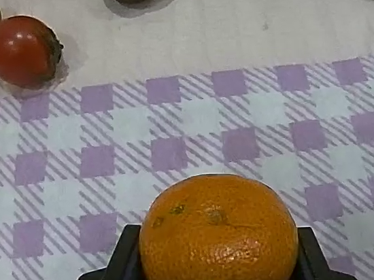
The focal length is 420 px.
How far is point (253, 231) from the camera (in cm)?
9.9
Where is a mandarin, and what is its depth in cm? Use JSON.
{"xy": [218, 255], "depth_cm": 9.5}
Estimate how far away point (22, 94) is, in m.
0.156
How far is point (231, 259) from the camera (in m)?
0.095
